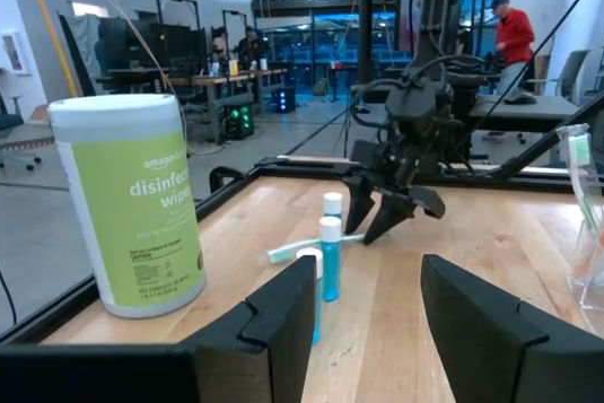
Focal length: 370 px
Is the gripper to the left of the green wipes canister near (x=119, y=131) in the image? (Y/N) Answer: N
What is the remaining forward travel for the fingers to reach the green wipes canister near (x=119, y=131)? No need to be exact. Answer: 22 cm
